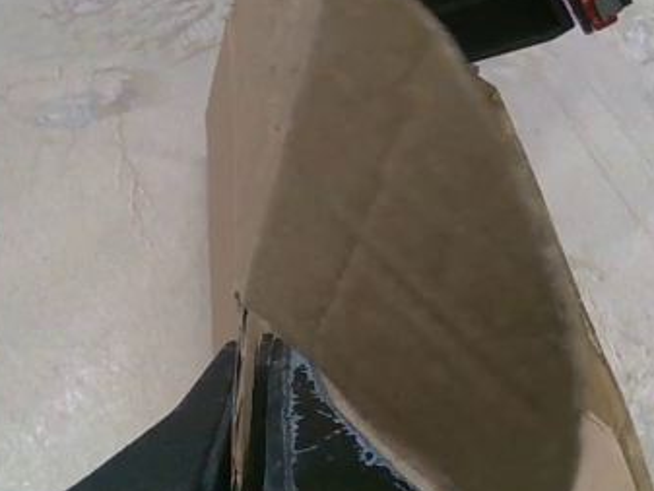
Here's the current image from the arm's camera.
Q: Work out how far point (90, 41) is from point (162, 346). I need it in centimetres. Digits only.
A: 14.5
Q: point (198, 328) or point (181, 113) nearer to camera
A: point (198, 328)
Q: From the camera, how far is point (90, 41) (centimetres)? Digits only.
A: 33.8
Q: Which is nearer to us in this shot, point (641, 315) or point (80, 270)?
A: point (80, 270)
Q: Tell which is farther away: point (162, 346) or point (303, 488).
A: point (162, 346)
